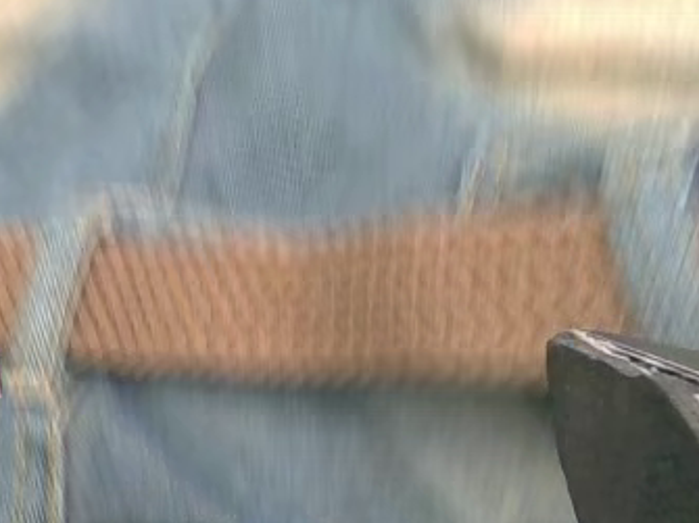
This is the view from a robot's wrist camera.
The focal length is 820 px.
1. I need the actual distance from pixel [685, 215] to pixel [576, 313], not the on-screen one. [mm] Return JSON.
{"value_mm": 20}
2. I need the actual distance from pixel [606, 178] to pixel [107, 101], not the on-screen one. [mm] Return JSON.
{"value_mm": 121}
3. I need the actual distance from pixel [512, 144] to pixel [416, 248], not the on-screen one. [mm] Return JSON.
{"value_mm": 26}
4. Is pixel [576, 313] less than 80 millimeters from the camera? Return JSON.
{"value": false}
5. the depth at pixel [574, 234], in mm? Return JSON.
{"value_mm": 124}
